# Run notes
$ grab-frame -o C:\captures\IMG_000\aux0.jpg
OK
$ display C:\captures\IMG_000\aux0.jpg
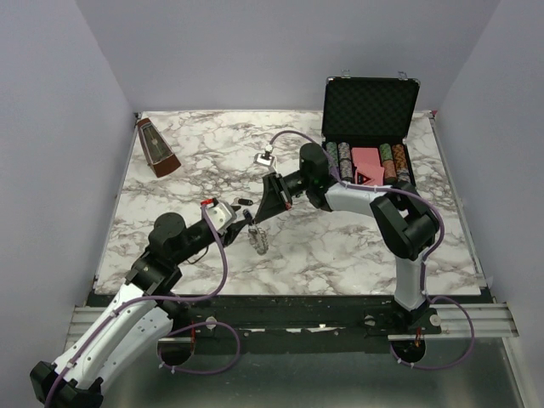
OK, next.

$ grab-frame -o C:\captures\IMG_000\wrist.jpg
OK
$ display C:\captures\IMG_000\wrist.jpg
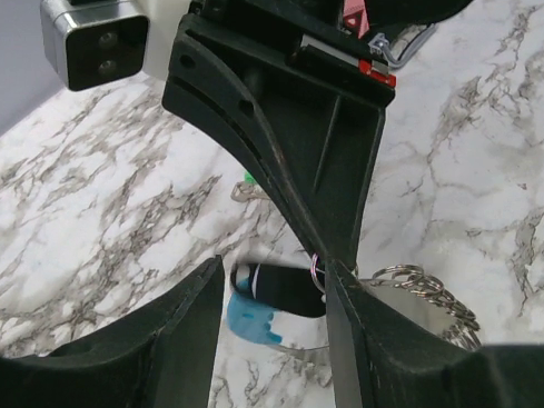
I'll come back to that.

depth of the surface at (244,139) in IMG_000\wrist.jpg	20 cm
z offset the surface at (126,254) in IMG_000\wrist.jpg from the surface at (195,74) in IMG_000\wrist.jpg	26 cm
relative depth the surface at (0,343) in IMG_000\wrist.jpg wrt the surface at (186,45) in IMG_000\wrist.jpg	24 cm
